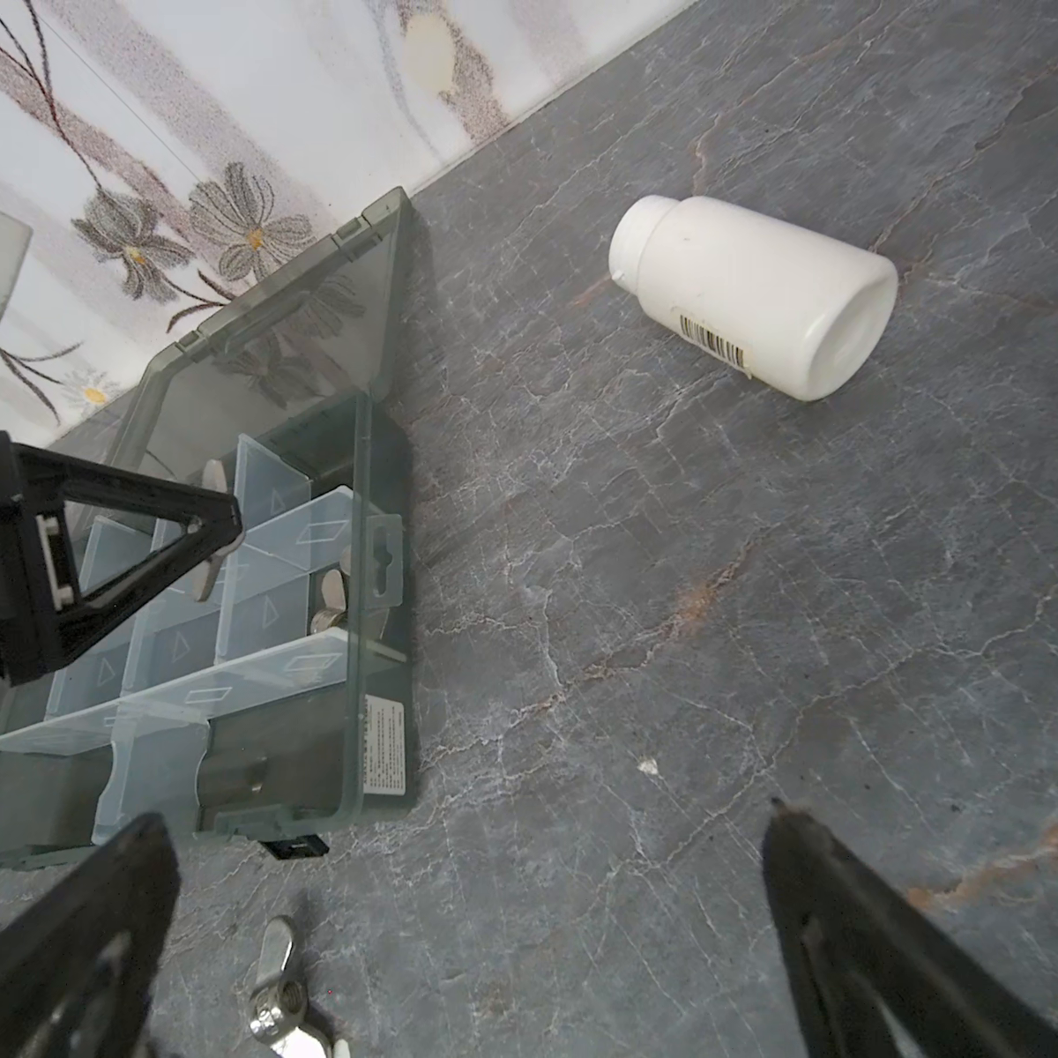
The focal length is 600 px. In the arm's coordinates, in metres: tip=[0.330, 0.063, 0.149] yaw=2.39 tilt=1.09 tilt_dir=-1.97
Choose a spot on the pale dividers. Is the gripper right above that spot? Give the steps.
Pale dividers: at (277, 540)
Going straight down, the gripper lands at: (691, 870)
Error right in the image ≈ -0.170 m
Error up in the image ≈ 0.137 m
Image right, in the arm's axes = (cos(yaw), sin(yaw)) = (cos(2.39), sin(2.39)) = (-0.731, 0.683)
Image up, in the arm's axes = (-sin(yaw), cos(yaw)) = (-0.683, -0.731)
Move = error right × image right + error up × image up = -0.170 × (-0.731, 0.683) + 0.137 × (-0.683, -0.731) = (0.031, -0.216) m
New position = tip + move = (0.330, 0.063) + (0.031, -0.216) = (0.361, -0.153) m
Distance to move = √(0.031² + (-0.216)²) = 0.218 m
Lined up (within 0.02 m)? 0.218 ≥ 0.02, so no
